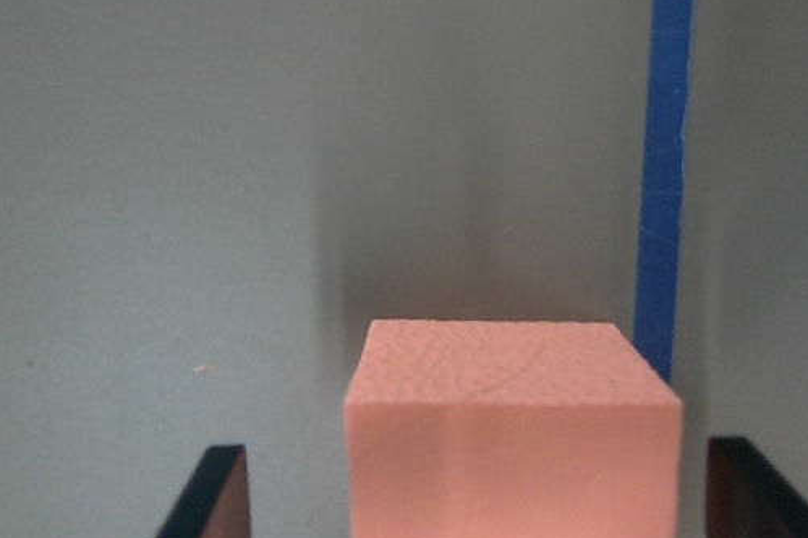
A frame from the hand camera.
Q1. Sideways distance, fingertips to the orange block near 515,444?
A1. The side offset from the fingertips to the orange block near 515,444 works out to 0.005 m to the right.

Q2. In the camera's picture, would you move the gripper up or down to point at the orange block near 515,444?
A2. To face the orange block near 515,444 head-on, the arm should shift in its camera frame up.

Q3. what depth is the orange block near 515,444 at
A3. The range from the camera to the orange block near 515,444 is 0.127 m.

